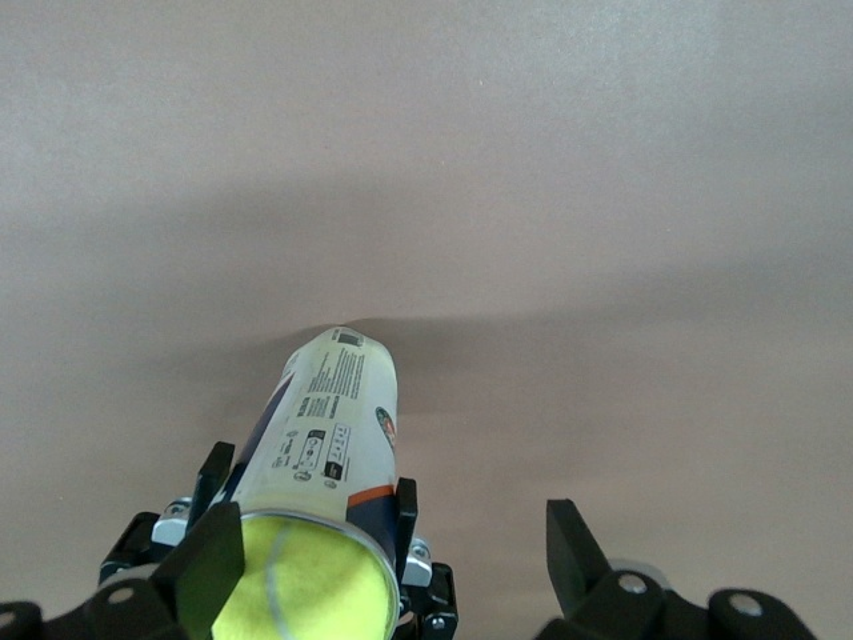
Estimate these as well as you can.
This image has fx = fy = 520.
What move in the plane at right angles to the fingers makes the tool tip face the can at (327, 415) head-on? No need to be exact. Left: 0.03 m, up: 0.01 m
Going 0.1 m along the direction the fingers point: short of the can at (327, 415) still? True or false? False
How far does the ball at (300, 587) lie from the point of view of this shot? No need to be exact. Roughly 0.16 m
Which way to the ball at (300, 587) from the tool tip, left or right? Left
